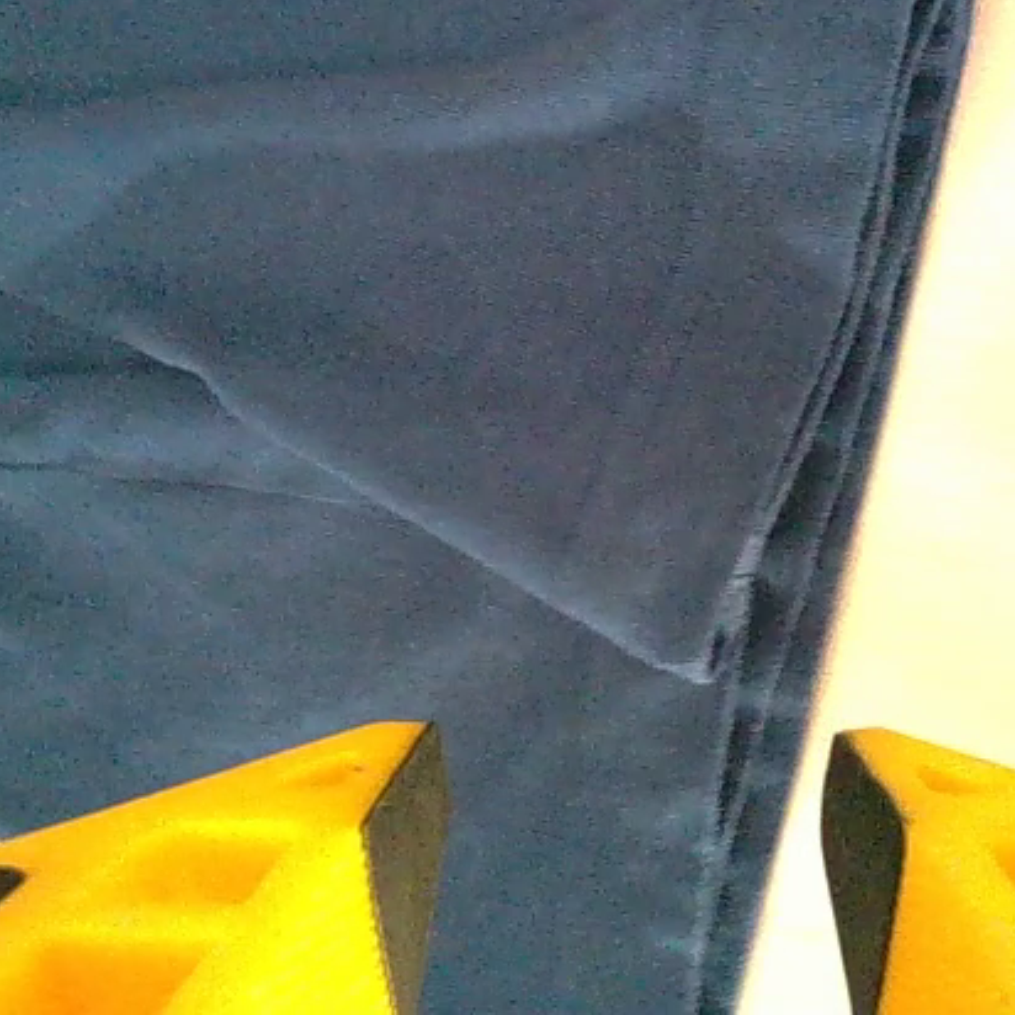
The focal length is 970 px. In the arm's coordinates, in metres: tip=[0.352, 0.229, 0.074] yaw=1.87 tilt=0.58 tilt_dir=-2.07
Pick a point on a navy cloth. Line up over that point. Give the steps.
Navy cloth: at (370, 306)
Going straight down, the gripper lands at: (790, 625)
Gap right in the picture ≈ -0.073 m
Gap up in the picture ≈ 0.049 m
Picture right, in the arm's axes = (cos(yaw), sin(yaw)) = (cos(1.87), sin(1.87)) = (-0.295, 0.956)
Picture up, in the arm's axes = (-sin(yaw), cos(yaw)) = (-0.956, -0.295)
Move = gap right × picture right + gap up × picture up = -0.073 × (-0.295, 0.956) + 0.049 × (-0.956, -0.295) = (-0.025, -0.084) m
Target = tip + move = (0.352, 0.229) + (-0.025, -0.084) = (0.327, 0.145) m
Length of the move = √((-0.025)² + (-0.084)²) = 0.088 m
Already lined up (within 0.02 m)? 0.088 ≥ 0.02, so no
